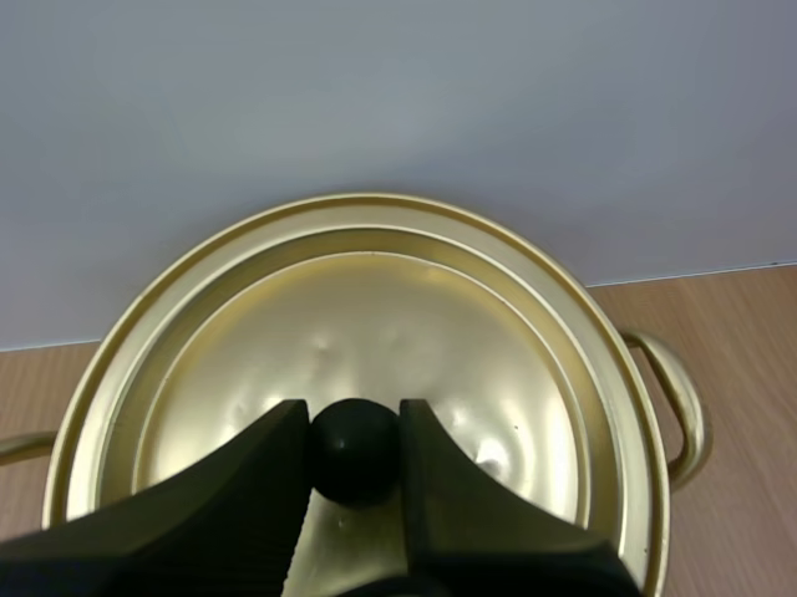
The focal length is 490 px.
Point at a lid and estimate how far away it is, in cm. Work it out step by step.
Location: (386, 299)
Edge pixels: (101, 347), (639, 402)
Size in pixels = sqrt((639 - 101)^2 + (402 - 347)^2) = 541 px
True size: about 17.8 cm
Depth = focal length * true size / size in pixels = 490 * 17.8 / 541 = 16.1 cm
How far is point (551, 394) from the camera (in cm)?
15.8
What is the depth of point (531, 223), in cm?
20.3
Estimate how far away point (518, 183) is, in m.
0.178
